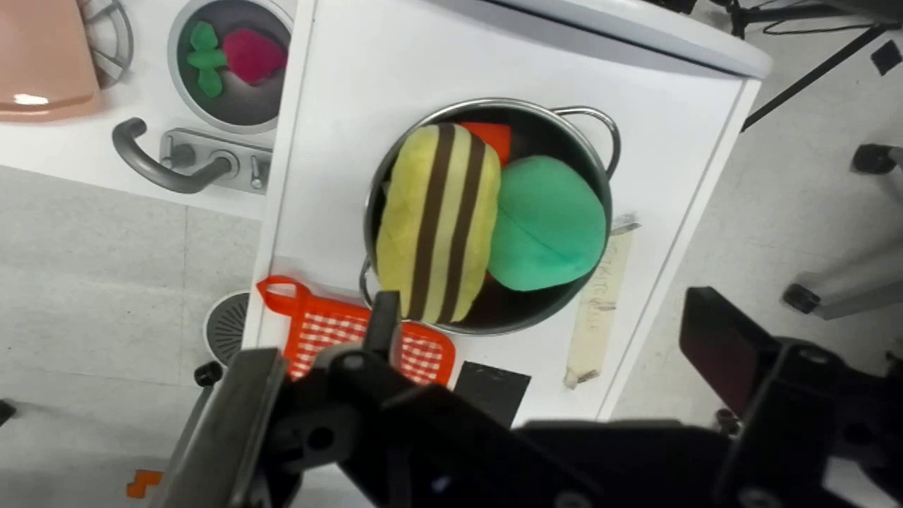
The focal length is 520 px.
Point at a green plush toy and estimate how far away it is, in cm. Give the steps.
Pixel: (550, 222)
Endpoints: (542, 289), (562, 162)
Size in pixels = √((562 - 542)² + (289 - 162)²) = 129 px
Real size ≈ 6.2 cm
Depth = focal length · real size / size in pixels = 520 · 6.2 / 129 = 25.0 cm
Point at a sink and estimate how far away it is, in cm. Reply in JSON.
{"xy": [174, 71], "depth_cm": 61.7}
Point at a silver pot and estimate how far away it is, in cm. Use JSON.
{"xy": [508, 307], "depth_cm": 27.5}
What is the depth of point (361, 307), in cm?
31.5
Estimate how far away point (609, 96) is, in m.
0.29
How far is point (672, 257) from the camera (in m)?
0.32
